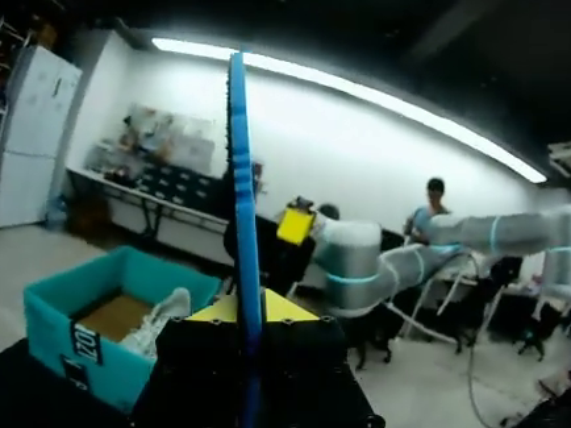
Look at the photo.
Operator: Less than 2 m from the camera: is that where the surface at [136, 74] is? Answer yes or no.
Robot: no
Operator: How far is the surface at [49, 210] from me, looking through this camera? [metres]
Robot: roughly 2.342 m
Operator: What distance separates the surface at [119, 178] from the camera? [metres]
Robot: roughly 2.773 m
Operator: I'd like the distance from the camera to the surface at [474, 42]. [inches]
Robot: roughly 79.5 in
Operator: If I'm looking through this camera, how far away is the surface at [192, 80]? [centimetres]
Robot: roughly 308.1 cm
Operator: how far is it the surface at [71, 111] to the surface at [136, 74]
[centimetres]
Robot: roughly 109.8 cm
